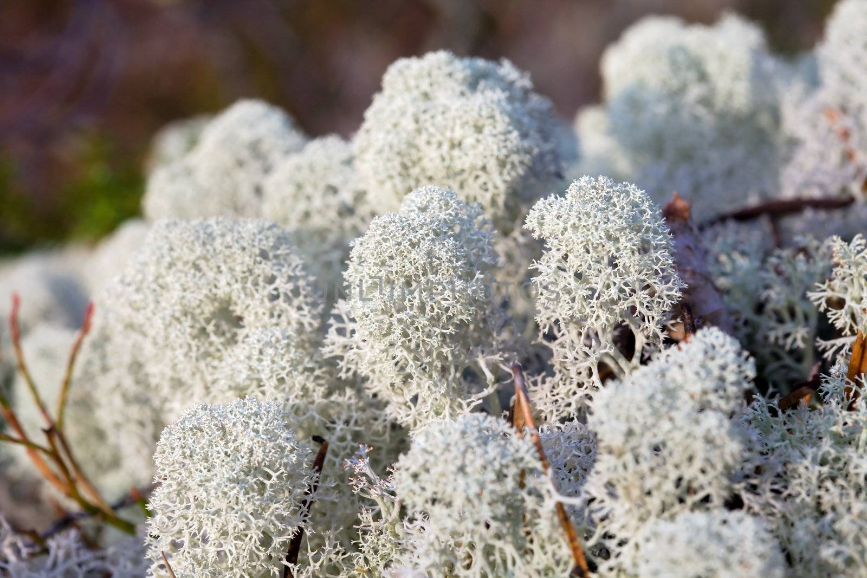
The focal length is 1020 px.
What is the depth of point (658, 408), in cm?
19.6
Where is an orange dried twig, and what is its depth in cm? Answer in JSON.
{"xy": [71, 365], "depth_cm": 28.6}
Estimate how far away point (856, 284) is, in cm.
23.5
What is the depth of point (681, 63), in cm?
37.7
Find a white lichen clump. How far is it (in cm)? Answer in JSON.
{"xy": [191, 320], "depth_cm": 26.1}
